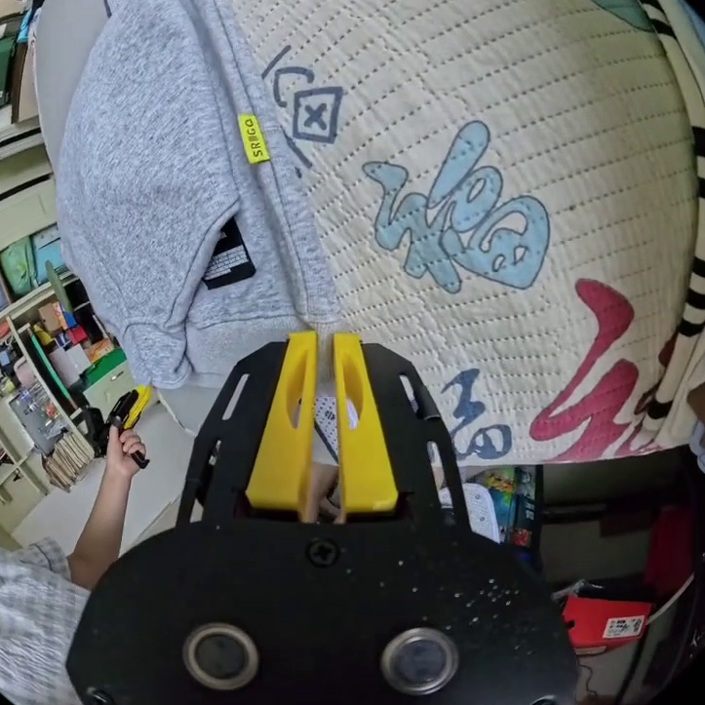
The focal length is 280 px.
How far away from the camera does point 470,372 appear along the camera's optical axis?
226 millimetres

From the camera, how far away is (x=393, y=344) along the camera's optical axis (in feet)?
0.810

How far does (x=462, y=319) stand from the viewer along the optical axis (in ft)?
0.662

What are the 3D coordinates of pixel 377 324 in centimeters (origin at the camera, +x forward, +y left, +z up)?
(24.1, -2.2, 2.5)

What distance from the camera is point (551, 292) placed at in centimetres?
15.7

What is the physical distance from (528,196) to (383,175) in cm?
9.4

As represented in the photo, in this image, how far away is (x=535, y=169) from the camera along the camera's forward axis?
123 millimetres

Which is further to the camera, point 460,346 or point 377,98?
point 460,346

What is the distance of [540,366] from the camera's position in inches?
7.43

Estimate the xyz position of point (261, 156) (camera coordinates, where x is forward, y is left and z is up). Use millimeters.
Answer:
(169, 66, 147)

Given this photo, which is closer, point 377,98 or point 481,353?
point 377,98

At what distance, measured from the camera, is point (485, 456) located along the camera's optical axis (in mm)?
267

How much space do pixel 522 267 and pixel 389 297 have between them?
0.103 metres

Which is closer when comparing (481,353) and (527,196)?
(527,196)

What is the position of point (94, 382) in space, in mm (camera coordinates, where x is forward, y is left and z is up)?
(1946, 2497, -316)

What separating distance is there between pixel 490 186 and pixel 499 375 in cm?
14.5

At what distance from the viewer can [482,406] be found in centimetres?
23.6

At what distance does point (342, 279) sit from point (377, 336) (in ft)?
0.197

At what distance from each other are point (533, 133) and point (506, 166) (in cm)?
2.9

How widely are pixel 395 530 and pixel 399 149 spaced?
0.190 metres

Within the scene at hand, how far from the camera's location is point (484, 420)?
0.243 m
